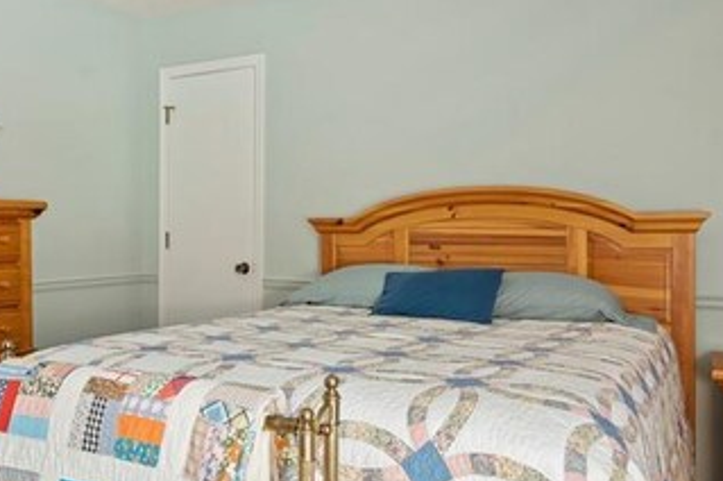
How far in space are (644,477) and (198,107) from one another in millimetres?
3537

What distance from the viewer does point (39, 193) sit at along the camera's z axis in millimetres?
3958

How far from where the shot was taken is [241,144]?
14.4 ft

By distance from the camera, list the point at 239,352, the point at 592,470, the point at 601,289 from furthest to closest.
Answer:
the point at 601,289
the point at 239,352
the point at 592,470

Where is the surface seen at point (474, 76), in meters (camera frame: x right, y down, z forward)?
(0.53, -0.79, 3.84)

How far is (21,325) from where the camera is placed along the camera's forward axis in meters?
3.28

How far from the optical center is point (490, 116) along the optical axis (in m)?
3.80

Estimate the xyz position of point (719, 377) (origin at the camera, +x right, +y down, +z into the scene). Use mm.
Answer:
(1222, 477, 2882)

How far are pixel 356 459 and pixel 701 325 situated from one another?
233 centimetres

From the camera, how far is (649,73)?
3.53m

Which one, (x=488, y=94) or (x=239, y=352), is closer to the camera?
(x=239, y=352)

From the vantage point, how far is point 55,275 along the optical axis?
406 cm

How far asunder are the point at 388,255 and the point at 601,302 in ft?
3.69

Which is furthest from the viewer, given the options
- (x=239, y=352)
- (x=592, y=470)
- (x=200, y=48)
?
(x=200, y=48)

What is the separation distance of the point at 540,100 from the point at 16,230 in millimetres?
2452

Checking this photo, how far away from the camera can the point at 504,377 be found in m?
1.87

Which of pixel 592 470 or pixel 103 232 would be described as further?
pixel 103 232

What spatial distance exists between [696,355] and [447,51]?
1762 millimetres

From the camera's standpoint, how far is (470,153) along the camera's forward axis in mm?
3835

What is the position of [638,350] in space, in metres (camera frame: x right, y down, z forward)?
(0.83, 0.34, 2.51)

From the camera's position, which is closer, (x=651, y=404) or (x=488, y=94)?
(x=651, y=404)

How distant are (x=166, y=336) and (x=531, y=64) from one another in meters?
2.24

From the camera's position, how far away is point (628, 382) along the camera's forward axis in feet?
6.79
